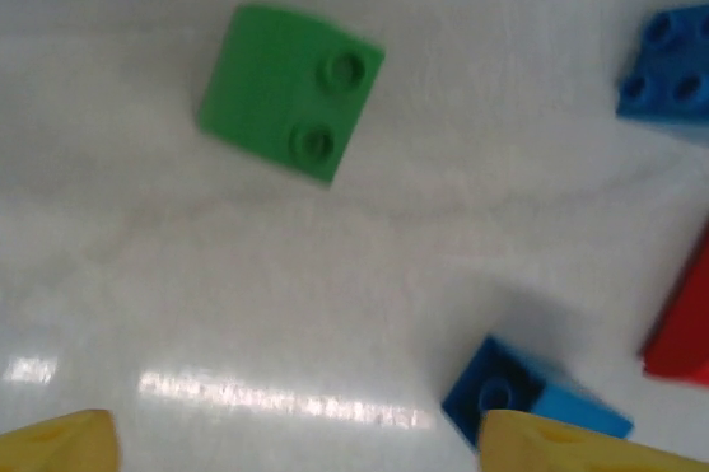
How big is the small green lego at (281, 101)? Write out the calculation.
Real size ≈ 3.0 cm
Edges: (259, 155), (317, 16)
Size in the image = √((317 − 259)² + (155 − 16)²) = 151 px
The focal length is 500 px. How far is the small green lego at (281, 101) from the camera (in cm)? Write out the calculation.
Depth = focal length × real size ÷ size in the image = 500 × 3.0 ÷ 151 = 9.9 cm
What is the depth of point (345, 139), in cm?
10.7
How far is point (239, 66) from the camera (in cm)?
11.2
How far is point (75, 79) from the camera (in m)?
0.120
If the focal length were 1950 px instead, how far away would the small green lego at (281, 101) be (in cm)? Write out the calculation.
Depth = focal length × real size ÷ size in the image = 1950 × 3.0 ÷ 151 = 38.7 cm
